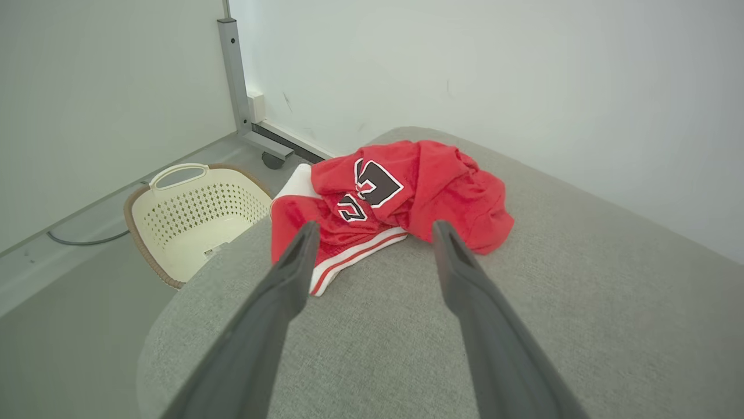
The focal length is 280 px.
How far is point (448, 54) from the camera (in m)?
0.556
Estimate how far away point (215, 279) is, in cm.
25.6
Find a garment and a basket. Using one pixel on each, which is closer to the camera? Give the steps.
Garment: pixel (375, 194), depth ≈ 25.9 cm
Basket: pixel (187, 216), depth ≈ 63.0 cm
Compare the depths: 25.9 < 63.0
Answer: garment
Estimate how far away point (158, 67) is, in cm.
59.6
